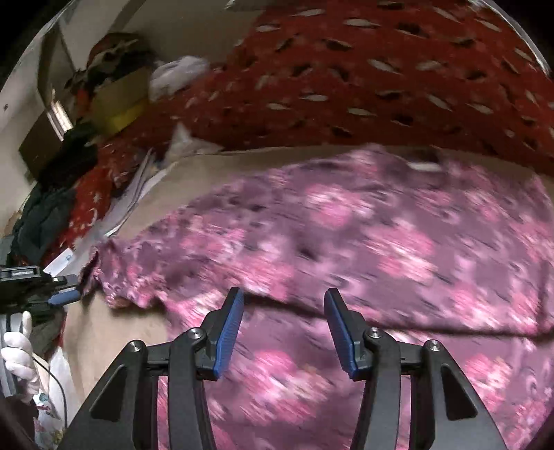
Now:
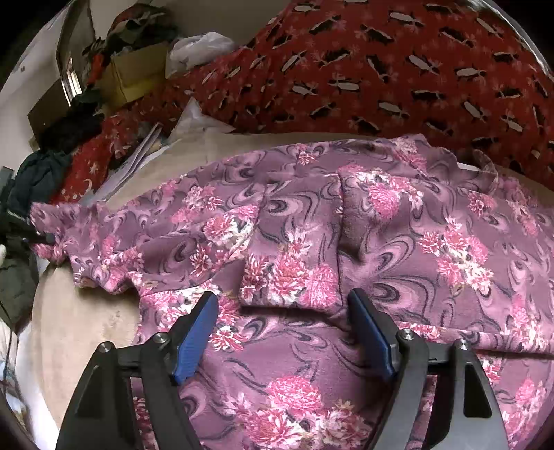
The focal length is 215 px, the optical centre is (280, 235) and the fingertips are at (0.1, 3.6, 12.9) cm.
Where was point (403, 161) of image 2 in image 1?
[359, 174]
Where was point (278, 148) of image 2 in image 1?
[257, 176]
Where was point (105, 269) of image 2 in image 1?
[136, 290]
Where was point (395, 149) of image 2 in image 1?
[354, 163]
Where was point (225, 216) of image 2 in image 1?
[222, 240]
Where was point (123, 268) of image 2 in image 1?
[150, 288]
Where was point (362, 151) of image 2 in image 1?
[326, 169]
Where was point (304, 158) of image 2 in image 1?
[279, 182]
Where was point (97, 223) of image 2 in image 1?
[116, 254]
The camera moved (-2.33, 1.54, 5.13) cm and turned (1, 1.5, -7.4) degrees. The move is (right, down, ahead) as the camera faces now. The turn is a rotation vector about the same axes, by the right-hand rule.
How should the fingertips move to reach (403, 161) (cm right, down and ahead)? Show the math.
Match in image 1: (359, 174)
Lens distortion: too large to triangulate
Depth ≈ 15.6 cm
Right of the camera ≈ 10.7 cm
Down from the camera ≈ -6.5 cm
From the fingertips = (right, down, depth) - fingertips = (10.7, -6.5, 15.6) - (0.1, 3.6, 12.9) = (10.6, -10.1, 2.7) cm
Between the fingers? no
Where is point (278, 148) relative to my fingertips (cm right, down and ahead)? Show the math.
Match in image 1: (257, 176)
Lens distortion: too large to triangulate
Depth ≈ 20.7 cm
Right of the camera ≈ -0.2 cm
Down from the camera ≈ -8.9 cm
From the fingertips = (right, down, depth) - fingertips = (-0.2, -8.9, 20.7) - (0.1, 3.6, 12.9) = (-0.3, -12.5, 7.8) cm
Between the fingers? no
